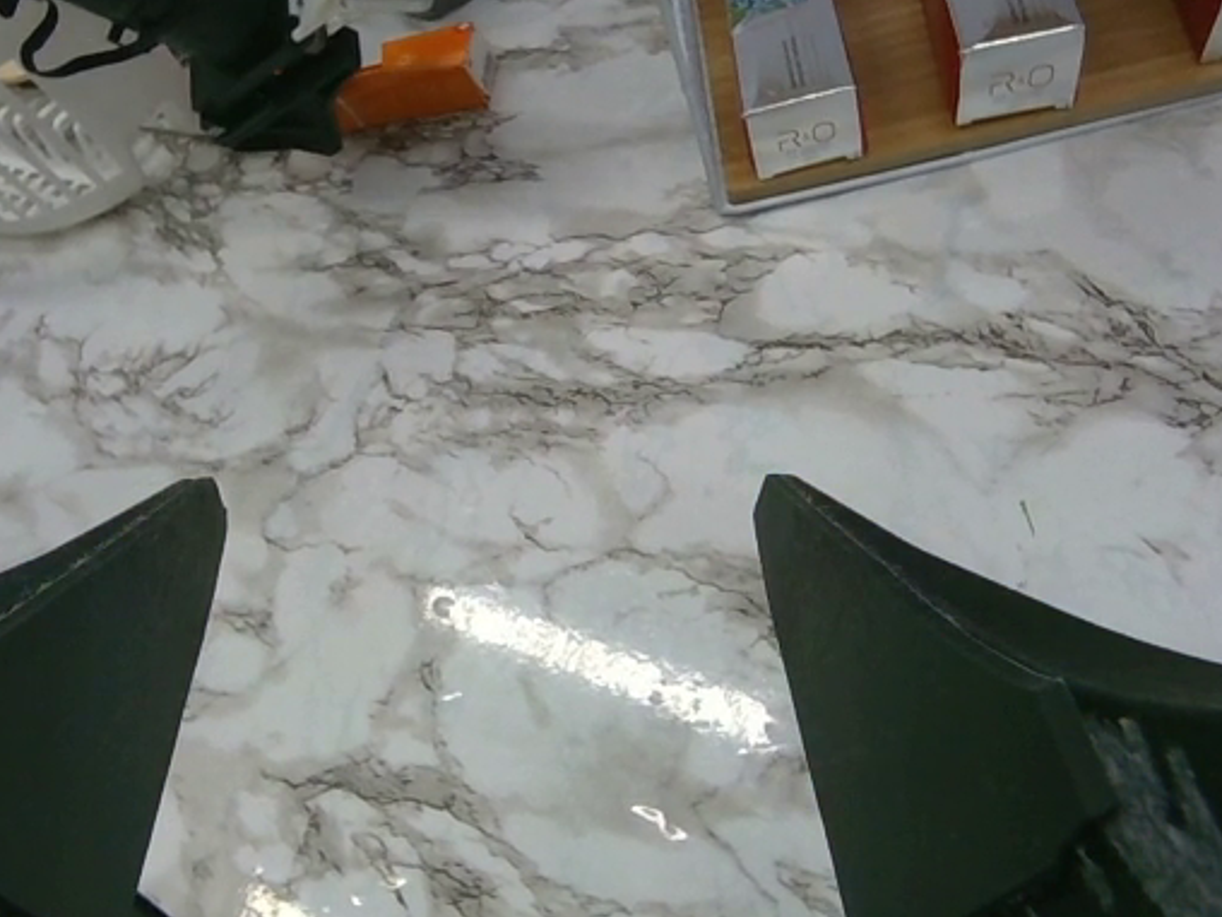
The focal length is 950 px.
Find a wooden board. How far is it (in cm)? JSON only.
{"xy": [1139, 61], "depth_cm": 39.6}
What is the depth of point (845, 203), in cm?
42.8
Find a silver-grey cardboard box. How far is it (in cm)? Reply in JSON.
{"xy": [787, 37], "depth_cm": 41.7}
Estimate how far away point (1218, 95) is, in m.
0.39
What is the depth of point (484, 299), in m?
0.47
